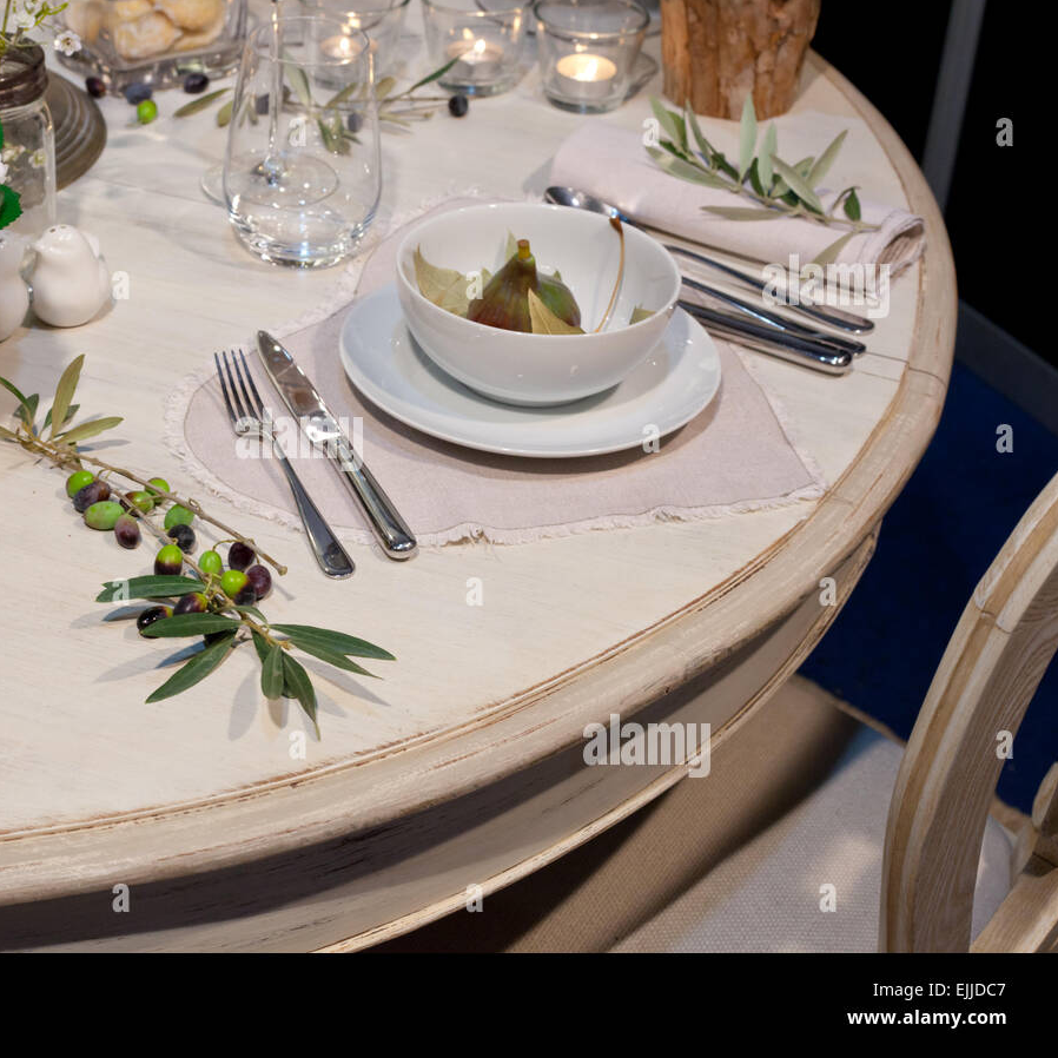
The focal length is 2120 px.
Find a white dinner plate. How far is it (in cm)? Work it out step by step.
Pixel: (515, 425)
Endpoints: (346, 374), (706, 404)
Size in pixels = √((706 − 346)² + (404 − 374)²) = 361 px
True size ≈ 19.1 cm
Depth = focal length × true size ÷ size in pixels = 2120 × 19.1 ÷ 361 = 112.2 cm
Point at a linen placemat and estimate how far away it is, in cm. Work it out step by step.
Pixel: (488, 481)
Endpoints: (166, 425), (819, 481)
Size in pixels = √((819 − 166)² + (481 − 425)²) = 655 px
True size ≈ 33.8 cm
Depth = focal length × true size ÷ size in pixels = 2120 × 33.8 ÷ 655 = 109.4 cm
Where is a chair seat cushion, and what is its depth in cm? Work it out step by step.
Pixel: (811, 874)
Endpoints: (619, 951), (992, 819)
Size in pixels = √((992 − 619)² + (951 − 819)²) = 396 px
True size ≈ 22.1 cm
Depth = focal length × true size ÷ size in pixels = 2120 × 22.1 ÷ 396 = 118.3 cm
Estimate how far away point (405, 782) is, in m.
0.930
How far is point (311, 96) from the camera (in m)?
1.293
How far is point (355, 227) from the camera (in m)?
1.271
